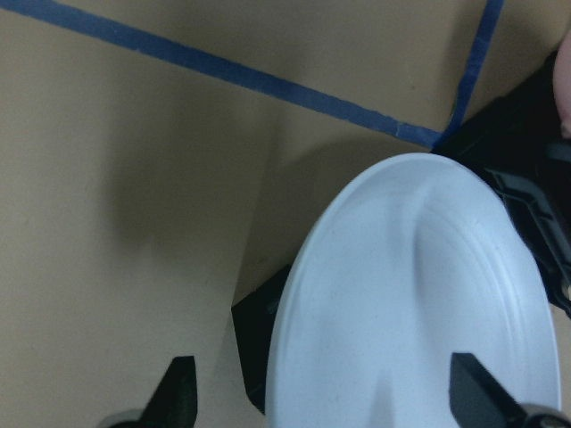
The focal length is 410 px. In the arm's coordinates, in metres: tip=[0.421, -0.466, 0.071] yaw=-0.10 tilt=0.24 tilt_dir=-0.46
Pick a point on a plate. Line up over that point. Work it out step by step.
Plate: pixel (415, 272)
Going straight down, the gripper lands at: (315, 355)
Gap right in the image ≈ 0.062 m
Gap up in the image ≈ 0.018 m
Image right, in the arm's axes = (cos(yaw), sin(yaw)) = (cos(-0.10), sin(-0.10)) = (0.995, -0.100)
Image up, in the arm's axes = (-sin(yaw), cos(yaw)) = (0.100, 0.995)
Move = gap right * image right + gap up * image up = 0.062 * (0.995, -0.100) + 0.018 * (0.100, 0.995) = (0.063, 0.012) m
New position = tip + move = (0.421, -0.466) + (0.063, 0.012) = (0.484, -0.454) m
Distance to move = sqrt(0.063^2 + 0.012^2) = 0.064 m
Lined up already (within 0.02 m)? 0.064 >= 0.02, so no
